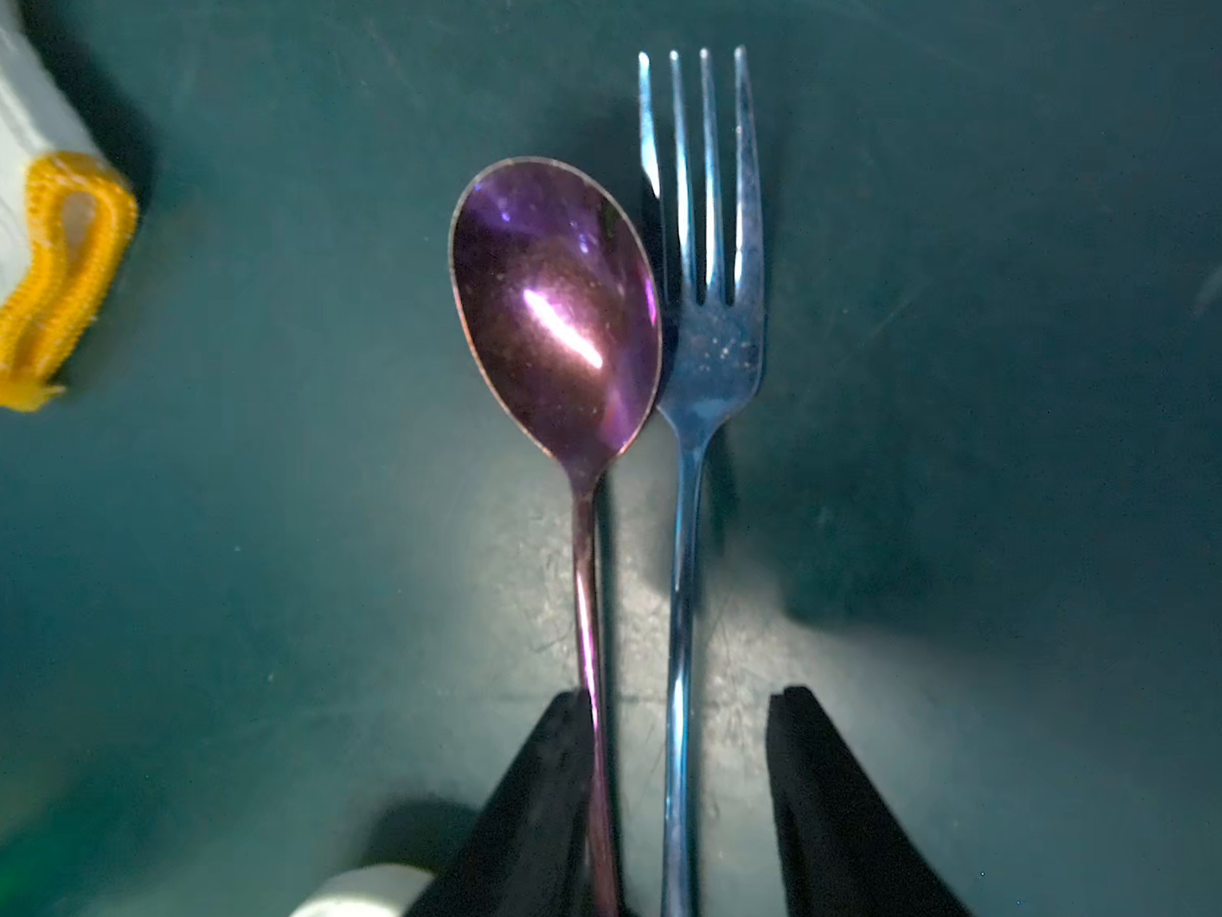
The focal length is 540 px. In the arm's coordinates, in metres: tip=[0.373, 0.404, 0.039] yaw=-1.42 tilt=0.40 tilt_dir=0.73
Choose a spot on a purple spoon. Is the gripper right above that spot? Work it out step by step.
Purple spoon: at (560, 298)
Going straight down, the gripper lands at: (692, 674)
Error right in the picture ≈ -0.020 m
Error up in the picture ≈ 0.072 m
Picture right, in the arm's axes = (cos(yaw), sin(yaw)) = (cos(-1.42), sin(-1.42)) = (0.150, -0.989)
Picture up, in the arm's axes = (-sin(yaw), cos(yaw)) = (0.989, 0.150)
Move = error right * picture right + error up * picture up = -0.020 * (0.150, -0.989) + 0.072 * (0.989, 0.150) = (0.068, 0.031) m
Target = tip + move = (0.373, 0.404) + (0.068, 0.031) = (0.441, 0.435) m
Length of the move = sqrt(0.068^2 + 0.031^2) = 0.075 m
Lined up (within 0.02 m)? 0.075 >= 0.02, so no
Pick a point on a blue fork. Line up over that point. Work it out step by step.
Blue fork: at (706, 332)
Going straight down, the gripper lands at: (692, 674)
Error right in the picture ≈ 0.003 m
Error up in the picture ≈ 0.067 m
Picture right, in the arm's axes = (cos(yaw), sin(yaw)) = (cos(-1.42), sin(-1.42)) = (0.150, -0.989)
Picture up, in the arm's axes = (-sin(yaw), cos(yaw)) = (0.989, 0.150)
Move = error right * picture right + error up * picture up = 0.003 * (0.150, -0.989) + 0.067 * (0.989, 0.150) = (0.067, 0.007) m
Target = tip + move = (0.373, 0.404) + (0.067, 0.007) = (0.440, 0.411) m
Length of the move = sqrt(0.067^2 + 0.007^2) = 0.067 m
Lined up already (within 0.02 m)? 0.067 >= 0.02, so no
